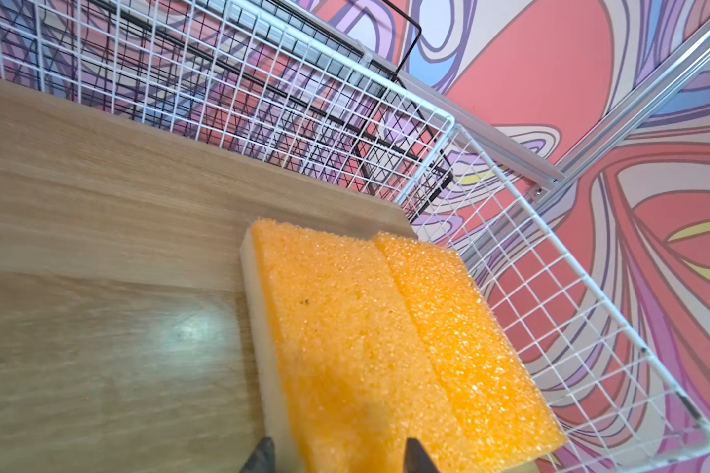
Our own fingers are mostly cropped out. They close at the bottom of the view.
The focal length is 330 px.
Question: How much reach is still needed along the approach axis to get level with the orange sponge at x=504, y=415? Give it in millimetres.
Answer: 43

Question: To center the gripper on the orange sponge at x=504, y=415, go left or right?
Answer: right

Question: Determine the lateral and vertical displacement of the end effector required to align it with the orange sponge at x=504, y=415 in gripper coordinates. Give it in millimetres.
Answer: right by 75, then down by 32

